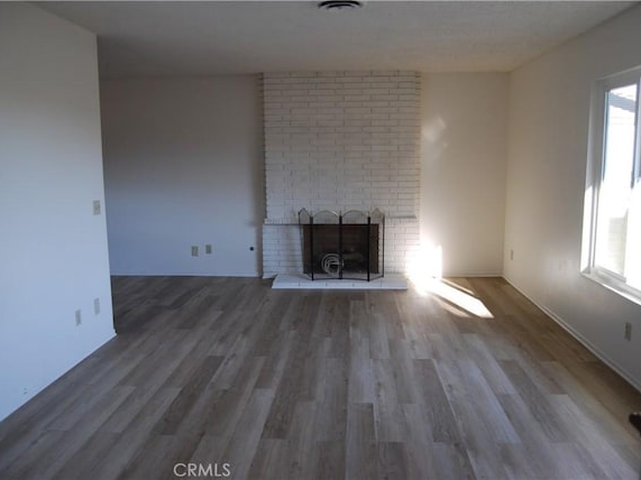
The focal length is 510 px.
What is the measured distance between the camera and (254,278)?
6.17 m

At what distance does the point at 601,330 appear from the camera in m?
3.58

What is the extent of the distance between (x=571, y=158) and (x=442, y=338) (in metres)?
1.77

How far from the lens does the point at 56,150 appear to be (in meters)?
3.36

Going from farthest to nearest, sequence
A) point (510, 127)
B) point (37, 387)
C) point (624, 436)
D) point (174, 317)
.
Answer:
point (510, 127)
point (174, 317)
point (37, 387)
point (624, 436)

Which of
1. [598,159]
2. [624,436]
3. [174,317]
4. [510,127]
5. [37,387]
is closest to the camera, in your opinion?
[624,436]

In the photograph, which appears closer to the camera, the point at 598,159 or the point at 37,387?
the point at 37,387

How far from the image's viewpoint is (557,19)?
11.4 feet

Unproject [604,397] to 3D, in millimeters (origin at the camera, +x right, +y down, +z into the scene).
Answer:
(1660, 922, 2972)

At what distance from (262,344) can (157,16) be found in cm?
243

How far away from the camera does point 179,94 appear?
6064 millimetres

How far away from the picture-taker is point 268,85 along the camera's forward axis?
586 cm

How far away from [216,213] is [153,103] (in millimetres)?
1492

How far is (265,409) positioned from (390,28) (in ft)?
9.11

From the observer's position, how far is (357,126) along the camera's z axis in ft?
19.4

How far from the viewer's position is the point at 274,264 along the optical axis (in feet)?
20.3

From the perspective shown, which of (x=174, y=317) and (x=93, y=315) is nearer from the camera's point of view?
(x=93, y=315)

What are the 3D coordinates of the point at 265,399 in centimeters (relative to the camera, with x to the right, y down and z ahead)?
(-32, 94, 302)

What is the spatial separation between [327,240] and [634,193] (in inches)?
135

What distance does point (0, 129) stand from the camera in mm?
2834

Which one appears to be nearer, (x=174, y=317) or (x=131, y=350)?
(x=131, y=350)

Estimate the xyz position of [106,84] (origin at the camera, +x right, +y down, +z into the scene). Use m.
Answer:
(-2.55, -1.85, 6.11)

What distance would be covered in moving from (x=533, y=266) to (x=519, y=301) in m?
0.37
